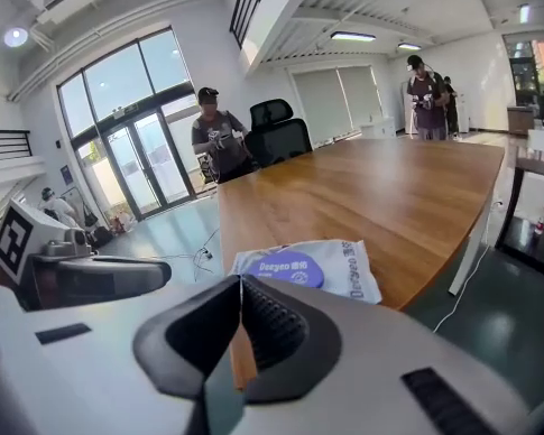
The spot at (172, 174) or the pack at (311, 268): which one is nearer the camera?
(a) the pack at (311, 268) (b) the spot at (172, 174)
a
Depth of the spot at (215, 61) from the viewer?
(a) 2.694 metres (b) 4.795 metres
a
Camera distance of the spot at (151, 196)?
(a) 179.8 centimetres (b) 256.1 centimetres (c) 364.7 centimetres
c
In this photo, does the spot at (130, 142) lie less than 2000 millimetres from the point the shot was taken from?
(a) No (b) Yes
a
